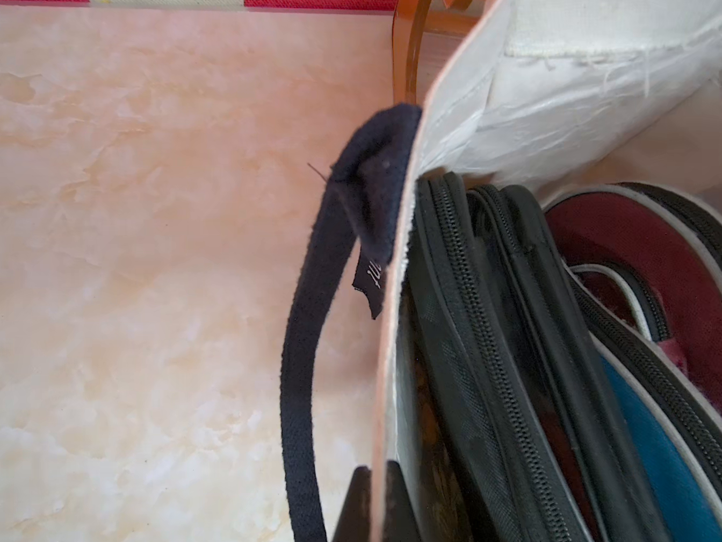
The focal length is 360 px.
Please give distance of the navy strap handle at (300, 350) from point (28, 228).

306 mm.

What's the distance from my viewpoint to point (171, 129)?

330 mm.

which is nearer, the navy strap handle at (300, 350) or point (689, 341)

The navy strap handle at (300, 350).

What distance is point (671, 1) from the camera at?

101 mm.

